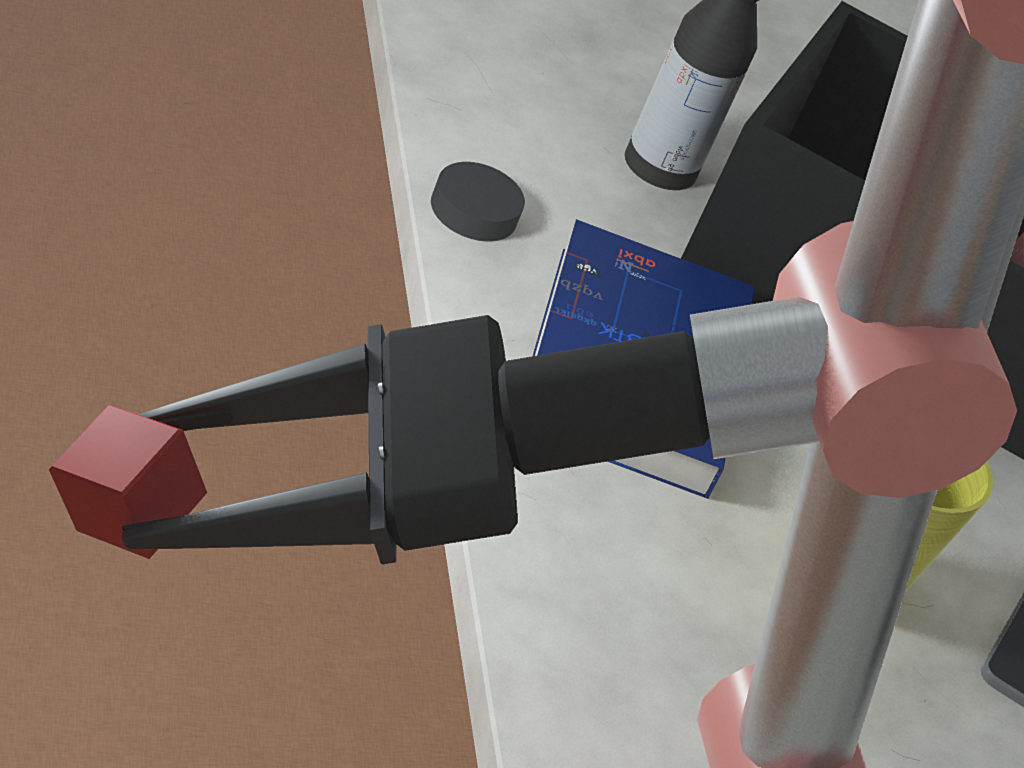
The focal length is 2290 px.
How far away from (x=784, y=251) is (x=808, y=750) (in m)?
0.514

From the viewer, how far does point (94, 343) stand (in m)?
2.189

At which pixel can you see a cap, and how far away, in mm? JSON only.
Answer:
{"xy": [477, 201], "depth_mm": 1459}

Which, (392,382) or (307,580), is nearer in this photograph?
(392,382)

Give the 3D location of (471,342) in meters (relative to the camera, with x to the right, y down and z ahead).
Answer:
(-0.015, -0.016, 0.866)

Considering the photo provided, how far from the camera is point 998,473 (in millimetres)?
1453

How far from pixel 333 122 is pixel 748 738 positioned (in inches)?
63.68

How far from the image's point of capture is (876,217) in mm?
792

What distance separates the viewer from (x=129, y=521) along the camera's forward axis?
0.843 meters

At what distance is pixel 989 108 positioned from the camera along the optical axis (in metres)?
0.752

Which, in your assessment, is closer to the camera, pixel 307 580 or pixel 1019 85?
pixel 1019 85

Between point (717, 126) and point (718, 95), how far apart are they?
3.1 centimetres

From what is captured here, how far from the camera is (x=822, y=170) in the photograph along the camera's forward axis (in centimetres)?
142.2

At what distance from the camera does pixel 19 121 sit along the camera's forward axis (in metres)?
2.392

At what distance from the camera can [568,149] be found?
5.126 ft

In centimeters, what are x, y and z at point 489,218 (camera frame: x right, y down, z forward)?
(-1.4, -10.5, 145.0)

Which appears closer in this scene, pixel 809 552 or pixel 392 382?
pixel 392 382

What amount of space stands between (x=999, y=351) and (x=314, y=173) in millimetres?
1187
